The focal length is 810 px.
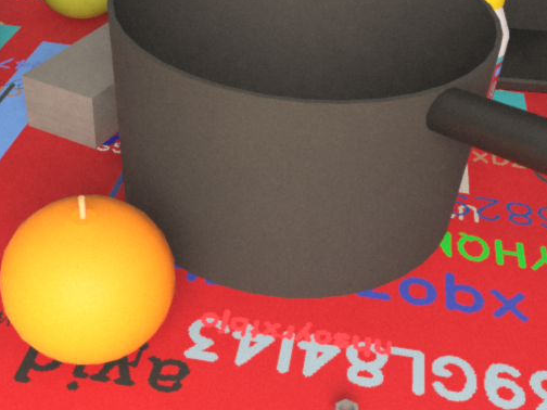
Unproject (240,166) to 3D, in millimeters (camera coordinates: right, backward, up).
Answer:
(-15, -362, 17)

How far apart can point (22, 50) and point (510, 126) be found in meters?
0.40

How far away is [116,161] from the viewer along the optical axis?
49.3 cm

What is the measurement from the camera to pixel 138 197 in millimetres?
425

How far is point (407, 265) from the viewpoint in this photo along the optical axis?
0.42 meters

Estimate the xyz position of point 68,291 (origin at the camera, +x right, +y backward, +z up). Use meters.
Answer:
(-0.081, -0.321, -0.034)

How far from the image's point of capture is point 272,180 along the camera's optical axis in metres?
0.36

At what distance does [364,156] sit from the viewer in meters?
0.36

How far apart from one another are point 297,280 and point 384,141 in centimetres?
8.7

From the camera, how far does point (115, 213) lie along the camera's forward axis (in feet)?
1.13

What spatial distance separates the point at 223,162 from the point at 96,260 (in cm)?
7.5

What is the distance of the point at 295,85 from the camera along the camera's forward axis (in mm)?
550

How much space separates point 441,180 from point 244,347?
0.13 meters

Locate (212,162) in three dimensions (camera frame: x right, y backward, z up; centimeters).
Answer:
(-2.8, -36.6, 1.9)

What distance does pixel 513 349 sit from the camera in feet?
1.28

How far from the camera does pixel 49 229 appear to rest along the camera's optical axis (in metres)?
0.33
